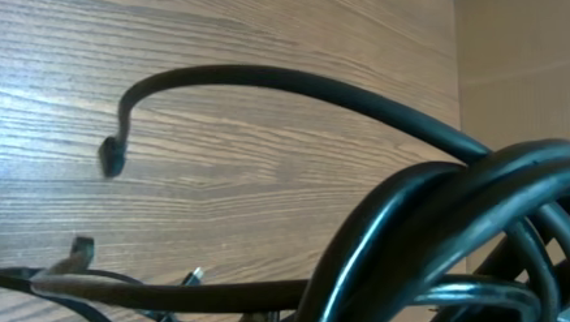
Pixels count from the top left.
the depth at pixel (176,124) (cm)? Leave out the unit.
44.3

Identify the one closer to the camera: pixel (232,226) or pixel (539,193).
pixel (539,193)

i need the depth for pixel (374,37)
Answer in cm. Leave out the unit.
70.1

Give the depth of pixel (25,282) relative to the camera. Answer in cm. Leave out the unit.
34.2

Depth to pixel (398,223), please. Answer in cm. Leave out the unit.
7.5

Find the distance between pixel (539,193) and pixel (232,226). Answer in cm. Leave out the unit.
42.7

Is the camera more than 100 centimetres away from pixel (441,89)? Reply YES or NO.
NO.

